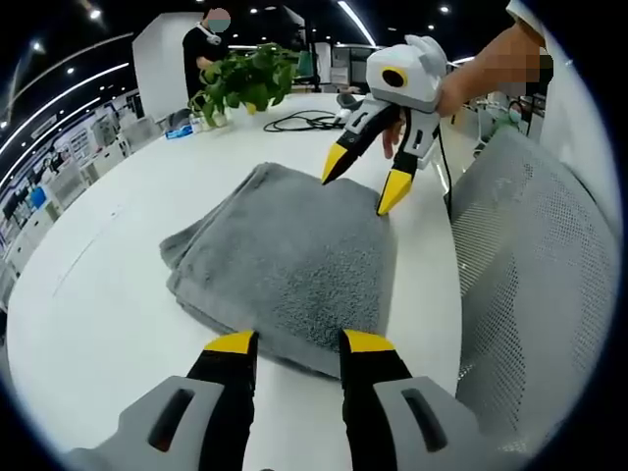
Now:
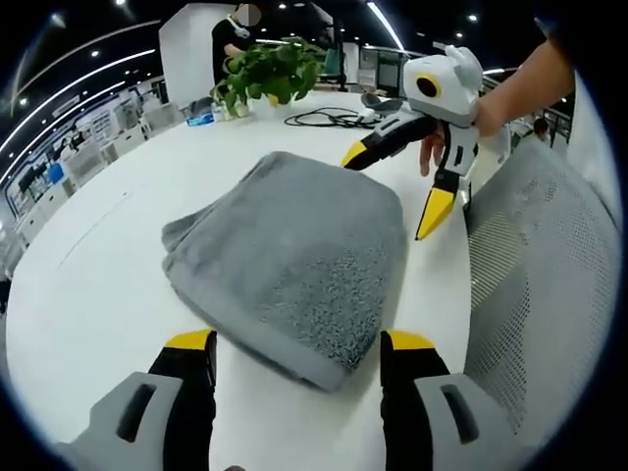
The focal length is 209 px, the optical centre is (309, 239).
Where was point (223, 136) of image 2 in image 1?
[203, 148]
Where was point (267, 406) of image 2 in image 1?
[287, 402]
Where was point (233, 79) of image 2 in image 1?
[210, 90]
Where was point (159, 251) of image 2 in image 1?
[160, 269]
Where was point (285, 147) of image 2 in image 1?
[268, 155]
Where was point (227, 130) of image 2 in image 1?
[206, 140]
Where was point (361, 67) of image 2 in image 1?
[333, 65]
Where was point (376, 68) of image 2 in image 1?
[348, 65]
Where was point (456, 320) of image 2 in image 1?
[448, 303]
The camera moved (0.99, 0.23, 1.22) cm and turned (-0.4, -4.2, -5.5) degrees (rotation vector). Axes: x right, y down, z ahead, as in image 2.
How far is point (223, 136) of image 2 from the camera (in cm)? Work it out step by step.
Same point in image 1: (203, 148)
Lens distortion: too large to triangulate
Depth by eye ≈ 51.1 cm
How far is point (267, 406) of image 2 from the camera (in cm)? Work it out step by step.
Same point in image 1: (287, 402)
Lens distortion: too large to triangulate
Depth by eye ≈ 10.2 cm
